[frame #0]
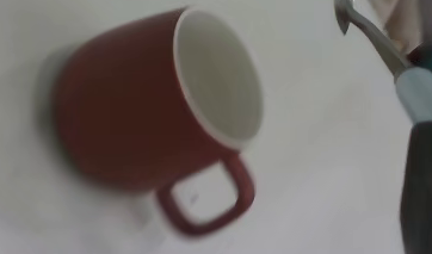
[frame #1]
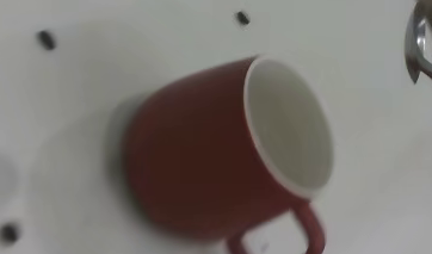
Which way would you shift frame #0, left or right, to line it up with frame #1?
right
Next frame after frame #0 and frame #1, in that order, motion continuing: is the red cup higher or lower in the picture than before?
lower
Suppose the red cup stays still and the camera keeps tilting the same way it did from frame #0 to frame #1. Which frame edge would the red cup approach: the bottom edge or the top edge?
the bottom edge
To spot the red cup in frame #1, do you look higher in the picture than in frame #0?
no
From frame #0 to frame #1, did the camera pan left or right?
left
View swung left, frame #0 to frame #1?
yes
